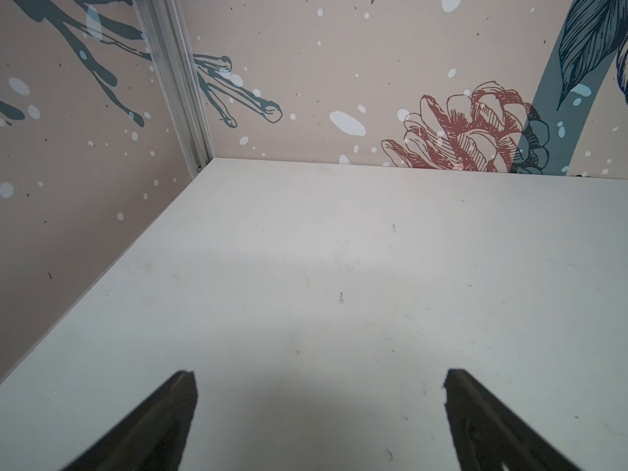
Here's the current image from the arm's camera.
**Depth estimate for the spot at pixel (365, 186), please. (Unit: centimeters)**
About 38.8 centimeters.

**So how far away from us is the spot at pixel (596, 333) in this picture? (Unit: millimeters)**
About 209 millimeters.

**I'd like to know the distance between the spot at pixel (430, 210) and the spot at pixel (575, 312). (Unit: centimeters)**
About 16.7 centimeters.

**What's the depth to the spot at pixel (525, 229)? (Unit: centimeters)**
About 30.8 centimeters.

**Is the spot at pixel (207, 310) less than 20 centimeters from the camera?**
No.

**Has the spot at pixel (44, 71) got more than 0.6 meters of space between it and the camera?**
No.

